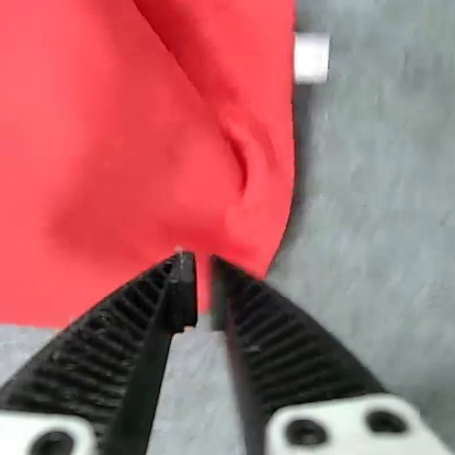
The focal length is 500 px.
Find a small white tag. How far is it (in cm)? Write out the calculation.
Position in the image: (310, 52)
Edges: (294, 58), (328, 58)
Apparent size = 328 − 294 = 34 px
True size ≈ 1.5 cm
Distance from the camera = focal length × true size ÷ apparent size = 500 × 1.5 ÷ 34 = 22.1 cm
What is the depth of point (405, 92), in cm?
23.8
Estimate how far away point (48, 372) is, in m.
0.089
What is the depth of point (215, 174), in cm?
21.1
